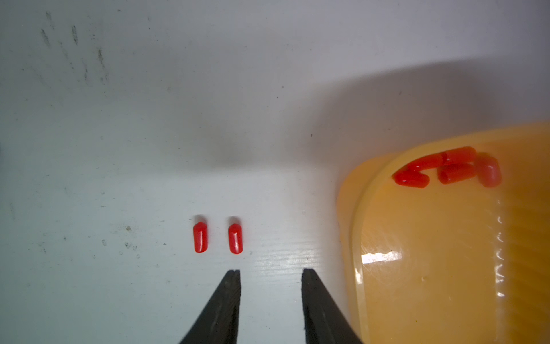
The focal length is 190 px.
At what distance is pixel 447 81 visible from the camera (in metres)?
0.16

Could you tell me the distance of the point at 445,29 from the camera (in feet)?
0.50

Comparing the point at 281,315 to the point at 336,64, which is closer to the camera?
the point at 336,64

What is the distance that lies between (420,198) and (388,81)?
0.318ft

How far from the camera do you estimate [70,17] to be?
6.25 inches

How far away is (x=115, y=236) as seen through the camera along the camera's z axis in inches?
7.05

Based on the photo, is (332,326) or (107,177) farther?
(107,177)

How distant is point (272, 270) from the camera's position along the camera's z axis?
179mm

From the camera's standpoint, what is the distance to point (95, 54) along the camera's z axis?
16.2 centimetres

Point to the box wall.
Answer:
(354, 238)

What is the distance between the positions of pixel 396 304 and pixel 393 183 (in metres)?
0.11

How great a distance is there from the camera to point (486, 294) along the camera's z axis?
173 millimetres

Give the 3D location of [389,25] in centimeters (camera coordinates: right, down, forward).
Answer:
(9.4, -10.8, 15.4)

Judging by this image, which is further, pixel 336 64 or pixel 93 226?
pixel 93 226

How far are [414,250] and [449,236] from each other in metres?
0.03

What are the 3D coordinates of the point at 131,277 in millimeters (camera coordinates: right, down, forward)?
(-134, 97, 183)

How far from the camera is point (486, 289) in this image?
0.568 ft

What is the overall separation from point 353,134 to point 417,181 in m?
0.06
